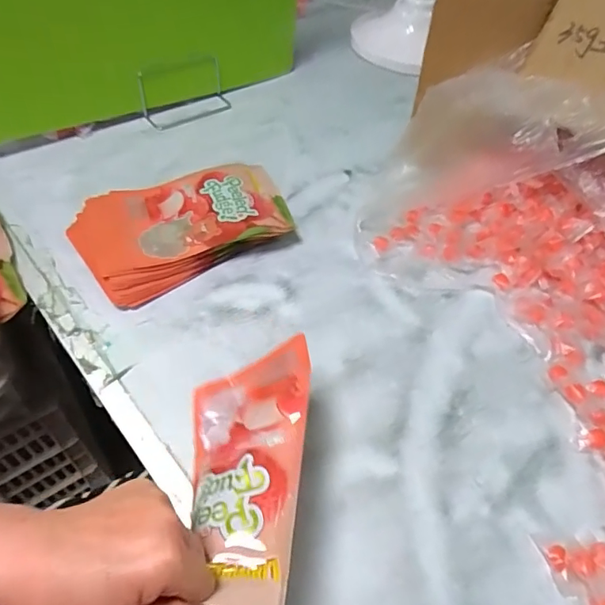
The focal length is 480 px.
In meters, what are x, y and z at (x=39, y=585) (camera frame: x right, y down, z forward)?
(-0.143, 0.154, 0.263)

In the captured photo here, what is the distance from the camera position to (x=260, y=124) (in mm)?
834

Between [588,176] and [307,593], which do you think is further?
[588,176]

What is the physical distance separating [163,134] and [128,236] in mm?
277

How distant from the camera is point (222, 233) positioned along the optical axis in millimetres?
622

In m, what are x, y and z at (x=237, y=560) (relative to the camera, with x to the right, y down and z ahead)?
(-0.044, 0.175, 0.329)

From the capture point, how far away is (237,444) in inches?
15.54

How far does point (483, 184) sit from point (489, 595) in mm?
490

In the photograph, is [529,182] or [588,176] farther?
[529,182]

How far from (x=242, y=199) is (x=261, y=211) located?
3.5 centimetres

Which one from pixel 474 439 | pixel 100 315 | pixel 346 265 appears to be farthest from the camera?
pixel 346 265

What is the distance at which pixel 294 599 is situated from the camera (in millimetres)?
400

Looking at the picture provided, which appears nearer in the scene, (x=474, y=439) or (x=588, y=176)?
(x=474, y=439)

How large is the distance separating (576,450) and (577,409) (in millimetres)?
47

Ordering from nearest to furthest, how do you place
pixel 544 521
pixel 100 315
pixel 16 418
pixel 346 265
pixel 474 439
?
pixel 544 521
pixel 474 439
pixel 100 315
pixel 346 265
pixel 16 418

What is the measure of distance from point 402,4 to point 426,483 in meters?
0.935

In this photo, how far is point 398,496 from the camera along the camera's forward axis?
465 mm

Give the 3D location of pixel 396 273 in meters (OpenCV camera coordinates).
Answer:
(0.124, -0.038, 0.637)

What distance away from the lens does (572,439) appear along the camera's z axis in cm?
51.1

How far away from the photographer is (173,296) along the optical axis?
1.962ft

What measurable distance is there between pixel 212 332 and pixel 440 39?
49.2cm

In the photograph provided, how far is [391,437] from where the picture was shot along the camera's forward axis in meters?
0.499

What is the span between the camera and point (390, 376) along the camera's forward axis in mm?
541
